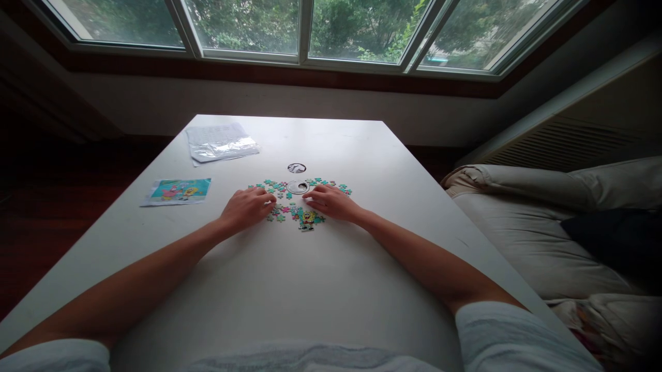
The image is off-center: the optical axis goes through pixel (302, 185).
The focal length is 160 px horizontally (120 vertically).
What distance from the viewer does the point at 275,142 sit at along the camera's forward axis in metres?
0.631

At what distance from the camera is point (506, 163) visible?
5.169 ft

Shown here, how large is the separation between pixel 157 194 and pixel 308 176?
42.2 centimetres

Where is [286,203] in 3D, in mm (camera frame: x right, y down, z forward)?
(-42, 65, 428)

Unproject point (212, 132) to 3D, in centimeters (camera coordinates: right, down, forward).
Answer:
(-36.8, -28.7, 66.0)

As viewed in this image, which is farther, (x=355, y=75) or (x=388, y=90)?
(x=388, y=90)

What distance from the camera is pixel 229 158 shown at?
0.549 meters

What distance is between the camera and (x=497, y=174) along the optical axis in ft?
3.253

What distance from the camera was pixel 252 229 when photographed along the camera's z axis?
1.212ft

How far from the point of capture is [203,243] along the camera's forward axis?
0.280 metres

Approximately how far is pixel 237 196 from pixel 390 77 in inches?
63.08

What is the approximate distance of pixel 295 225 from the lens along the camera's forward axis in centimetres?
38.5

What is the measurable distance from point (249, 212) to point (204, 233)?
0.283ft

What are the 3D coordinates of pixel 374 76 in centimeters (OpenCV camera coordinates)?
(53.1, -105.9, 118.7)

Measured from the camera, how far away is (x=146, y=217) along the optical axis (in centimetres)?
38.8

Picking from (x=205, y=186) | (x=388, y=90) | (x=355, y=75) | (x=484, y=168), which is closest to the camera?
(x=205, y=186)

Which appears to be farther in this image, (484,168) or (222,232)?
(484,168)

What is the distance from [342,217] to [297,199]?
0.137 m

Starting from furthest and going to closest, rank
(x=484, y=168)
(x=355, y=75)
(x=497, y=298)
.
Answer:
(x=355, y=75) > (x=484, y=168) > (x=497, y=298)

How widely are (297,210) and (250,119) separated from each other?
0.656 metres

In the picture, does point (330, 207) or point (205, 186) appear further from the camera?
point (205, 186)

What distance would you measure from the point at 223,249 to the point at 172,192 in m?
0.265

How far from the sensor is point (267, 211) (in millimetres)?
365
